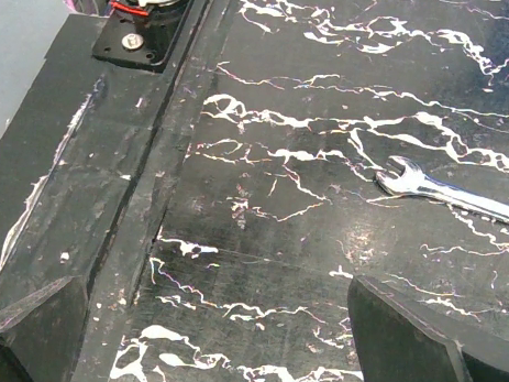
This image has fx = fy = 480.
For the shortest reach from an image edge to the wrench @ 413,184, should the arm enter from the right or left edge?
right
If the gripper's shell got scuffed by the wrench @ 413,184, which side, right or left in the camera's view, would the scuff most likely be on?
right
